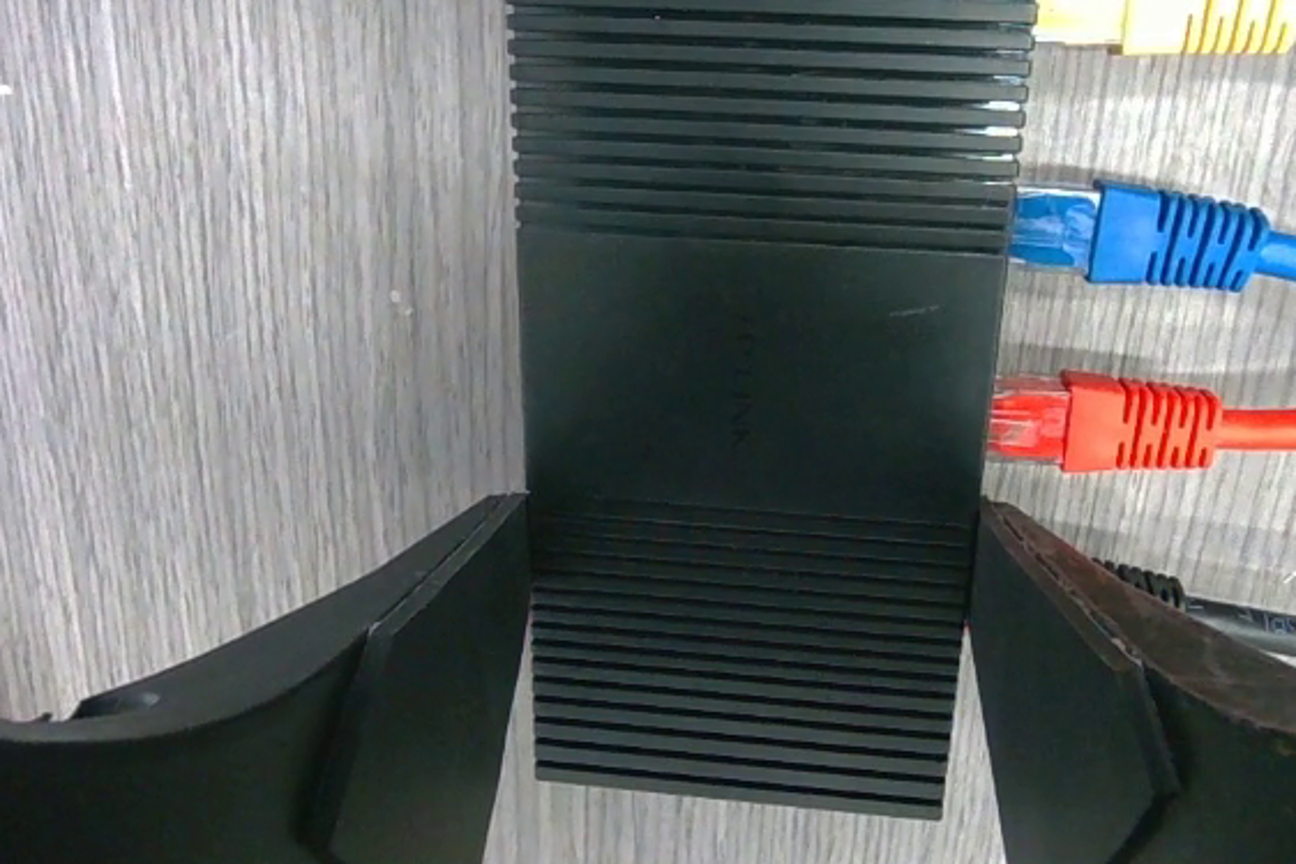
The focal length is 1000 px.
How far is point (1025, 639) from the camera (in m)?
0.11
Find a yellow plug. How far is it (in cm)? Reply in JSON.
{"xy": [1168, 1], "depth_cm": 11.8}
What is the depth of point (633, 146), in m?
0.12
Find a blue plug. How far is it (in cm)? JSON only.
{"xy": [1156, 236], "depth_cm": 12.8}
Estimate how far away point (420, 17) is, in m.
0.15
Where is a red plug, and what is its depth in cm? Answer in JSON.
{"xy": [1121, 420], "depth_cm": 14.0}
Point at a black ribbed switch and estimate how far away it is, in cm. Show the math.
Location: (764, 305)
Edge pixels: (522, 331), (997, 331)
Apparent span = 997 - 522 = 475 px
Real span ~ 6.2 cm
Depth = focal length * real span / apparent span = 1000 * 6.2 / 475 = 13.1 cm
